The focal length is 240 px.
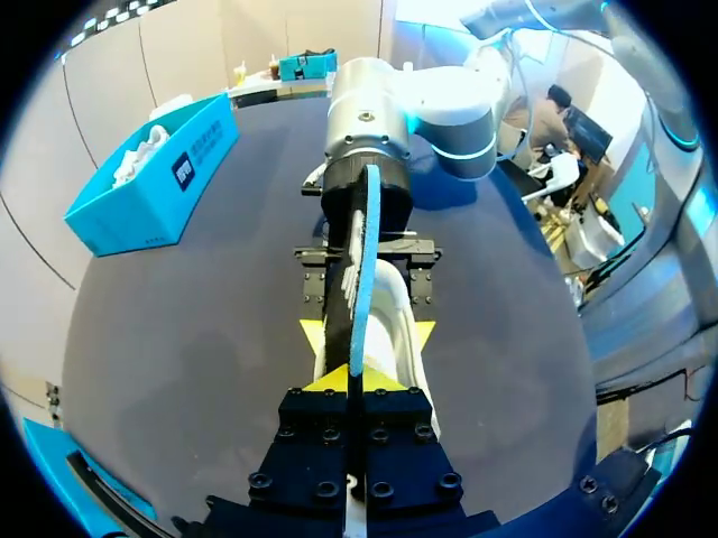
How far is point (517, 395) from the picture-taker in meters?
0.204

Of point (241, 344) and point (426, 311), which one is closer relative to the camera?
point (426, 311)

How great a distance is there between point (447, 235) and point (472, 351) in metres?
0.167

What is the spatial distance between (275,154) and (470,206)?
1.296 feet

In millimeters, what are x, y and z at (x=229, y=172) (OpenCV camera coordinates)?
(-259, -208, 399)

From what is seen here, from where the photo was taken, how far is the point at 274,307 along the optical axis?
25.7 centimetres

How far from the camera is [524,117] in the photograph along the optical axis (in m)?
1.041

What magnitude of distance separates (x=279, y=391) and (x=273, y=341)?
0.181 feet

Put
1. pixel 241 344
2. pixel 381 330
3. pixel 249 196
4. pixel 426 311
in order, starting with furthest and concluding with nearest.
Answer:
pixel 249 196 → pixel 241 344 → pixel 426 311 → pixel 381 330

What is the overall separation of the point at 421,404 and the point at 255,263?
268 mm

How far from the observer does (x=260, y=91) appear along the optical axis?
3.801 ft

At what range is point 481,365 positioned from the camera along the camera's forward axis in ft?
0.743

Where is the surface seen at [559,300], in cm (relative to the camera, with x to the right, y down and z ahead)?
(31.8, 4.1, 27.1)

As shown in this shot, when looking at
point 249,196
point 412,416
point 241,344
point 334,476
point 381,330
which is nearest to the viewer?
point 334,476

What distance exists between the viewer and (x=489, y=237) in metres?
0.328

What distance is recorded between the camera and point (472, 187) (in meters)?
0.395

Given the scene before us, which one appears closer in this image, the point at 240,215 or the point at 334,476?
the point at 334,476

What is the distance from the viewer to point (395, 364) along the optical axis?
150 mm

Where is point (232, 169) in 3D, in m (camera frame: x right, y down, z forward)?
(-0.253, -0.214, 0.402)

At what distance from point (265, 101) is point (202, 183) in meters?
1.394

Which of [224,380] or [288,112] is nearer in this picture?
[224,380]

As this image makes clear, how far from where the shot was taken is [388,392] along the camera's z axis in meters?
0.085

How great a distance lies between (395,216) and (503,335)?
0.202 metres
